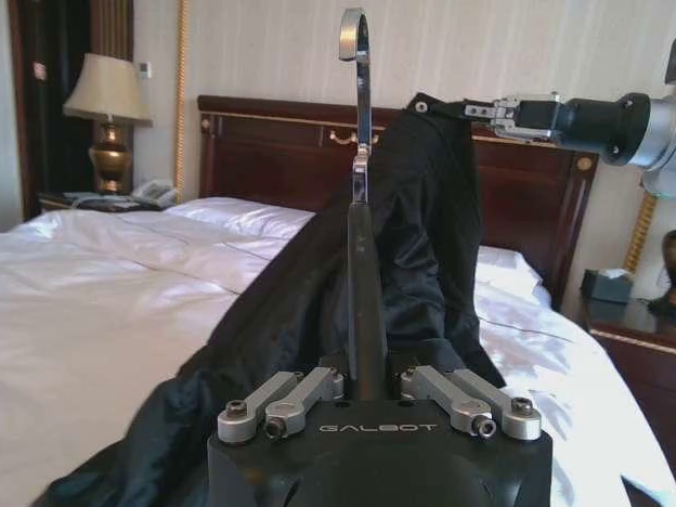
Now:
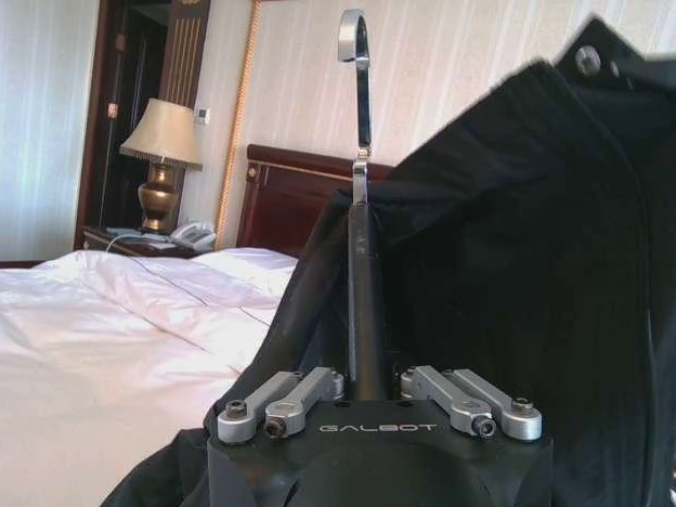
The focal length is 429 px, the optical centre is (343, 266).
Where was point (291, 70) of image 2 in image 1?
[232, 15]
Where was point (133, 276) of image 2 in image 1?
[115, 227]
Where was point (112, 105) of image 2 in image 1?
[37, 64]
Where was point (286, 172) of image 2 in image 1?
[240, 120]
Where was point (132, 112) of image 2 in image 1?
[63, 70]
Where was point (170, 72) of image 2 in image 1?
[101, 23]
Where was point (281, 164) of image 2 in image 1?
[234, 112]
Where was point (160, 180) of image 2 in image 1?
[111, 140]
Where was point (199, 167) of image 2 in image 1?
[149, 123]
